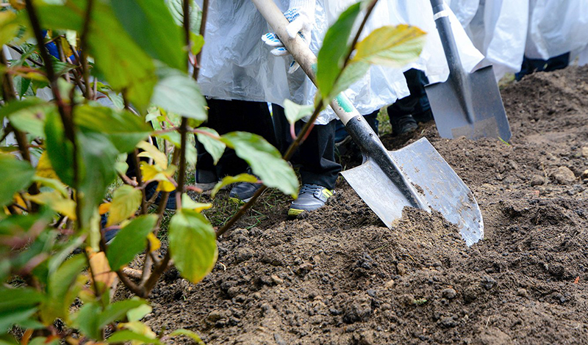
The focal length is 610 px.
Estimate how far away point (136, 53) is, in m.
0.52
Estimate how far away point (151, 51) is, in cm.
52.0
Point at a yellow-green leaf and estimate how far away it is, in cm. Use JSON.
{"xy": [192, 244], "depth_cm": 63.4}
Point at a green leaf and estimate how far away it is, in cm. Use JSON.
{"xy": [95, 171], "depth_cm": 55.0}
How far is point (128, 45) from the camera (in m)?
0.52
